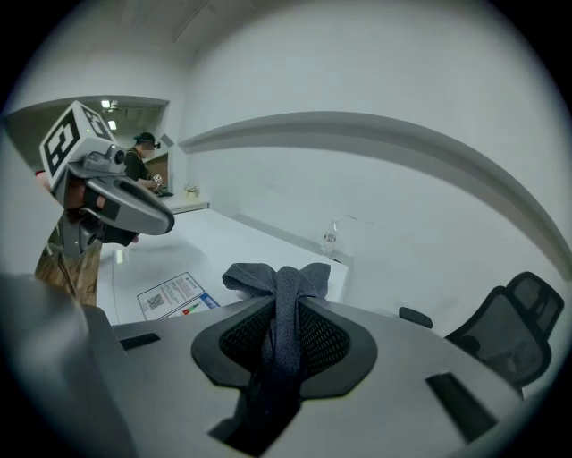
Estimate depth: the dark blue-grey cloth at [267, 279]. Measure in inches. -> ~4.5 in
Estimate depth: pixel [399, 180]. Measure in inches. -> ~21.1 in
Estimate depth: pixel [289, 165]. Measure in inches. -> ~32.6 in
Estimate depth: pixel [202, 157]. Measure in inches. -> ~52.4 in
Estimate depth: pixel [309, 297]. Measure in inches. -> ~4.0 in
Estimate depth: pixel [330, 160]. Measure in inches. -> ~27.2 in
